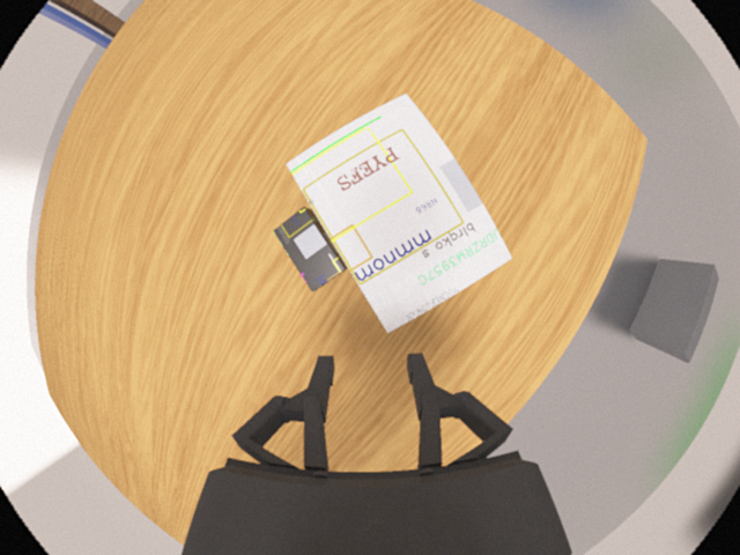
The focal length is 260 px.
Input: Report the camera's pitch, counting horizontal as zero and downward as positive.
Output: 82 degrees.
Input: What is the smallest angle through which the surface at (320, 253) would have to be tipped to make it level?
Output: 0 degrees.
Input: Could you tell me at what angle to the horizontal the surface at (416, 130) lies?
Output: 0 degrees.
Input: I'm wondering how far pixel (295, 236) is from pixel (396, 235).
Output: 9.3 centimetres.
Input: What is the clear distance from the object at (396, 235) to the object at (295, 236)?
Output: 0.8 centimetres.
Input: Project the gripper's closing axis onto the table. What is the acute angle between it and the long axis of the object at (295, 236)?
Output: 57 degrees.
